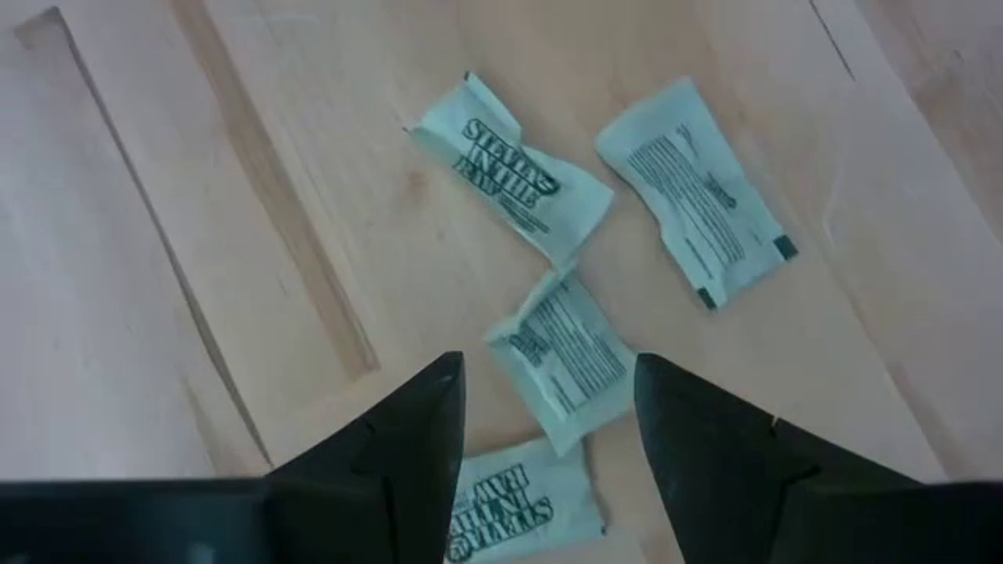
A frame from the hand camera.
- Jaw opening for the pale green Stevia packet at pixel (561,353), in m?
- about 0.033 m
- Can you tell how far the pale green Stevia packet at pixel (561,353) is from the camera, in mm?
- about 146 mm
